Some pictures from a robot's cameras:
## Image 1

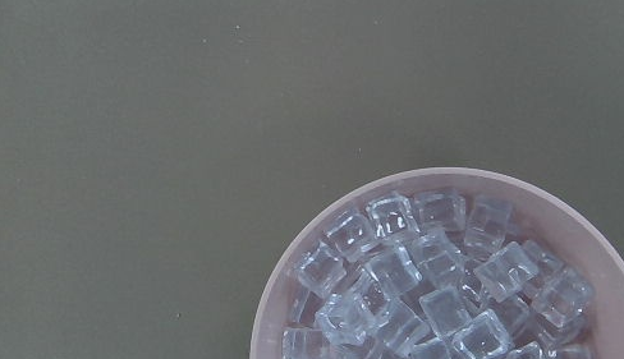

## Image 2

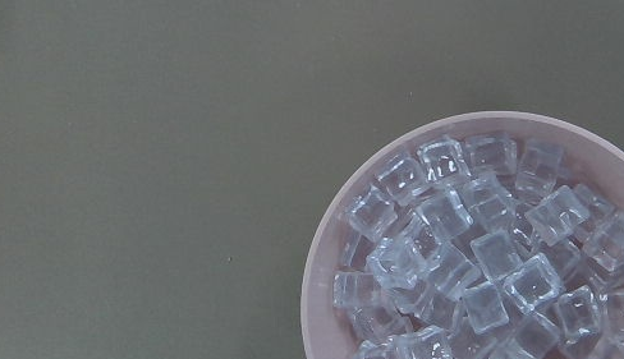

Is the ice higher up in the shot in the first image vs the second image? no
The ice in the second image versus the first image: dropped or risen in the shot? risen
